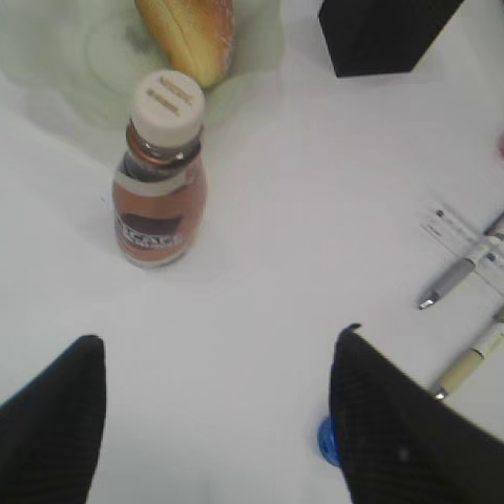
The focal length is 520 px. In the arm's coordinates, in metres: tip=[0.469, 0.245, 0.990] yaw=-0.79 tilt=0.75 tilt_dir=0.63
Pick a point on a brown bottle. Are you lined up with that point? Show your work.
Brown bottle: pixel (159, 181)
Where the gripper would land if lowered straight down: (162, 413)
Offset right in the picture: about -0.013 m
Offset up in the picture: about 0.105 m
Picture right, in the arm's axes = (cos(yaw), sin(yaw)) = (cos(-0.79), sin(-0.79)) = (0.704, -0.710)
Picture up, in the arm's axes = (-sin(yaw), cos(yaw)) = (0.710, 0.704)
Move = offset right * picture right + offset up * picture up = -0.013 * (0.704, -0.710) + 0.105 * (0.710, 0.704) = (0.065, 0.083) m
New position = tip + move = (0.469, 0.245) + (0.065, 0.083) = (0.534, 0.328) m
Distance to move = sqrt(0.065^2 + 0.083^2) = 0.105 m
Lined up (within 0.02 m)? 0.105 >= 0.02, so no
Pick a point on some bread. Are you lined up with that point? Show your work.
Bread: pixel (193, 30)
Where the gripper would land if lowered straight down: (162, 413)
Offset right in the picture: about 0.009 m
Offset up in the picture: about 0.264 m
Picture right, in the arm's axes = (cos(yaw), sin(yaw)) = (cos(-0.79), sin(-0.79)) = (0.704, -0.710)
Picture up, in the arm's axes = (-sin(yaw), cos(yaw)) = (0.710, 0.704)
Move = offset right * picture right + offset up * picture up = 0.009 * (0.704, -0.710) + 0.264 * (0.710, 0.704) = (0.194, 0.179) m
New position = tip + move = (0.469, 0.245) + (0.194, 0.179) = (0.663, 0.424) m
Distance to move = sqrt(0.194^2 + 0.179^2) = 0.264 m
Lined up (within 0.02 m)? 0.264 >= 0.02, so no
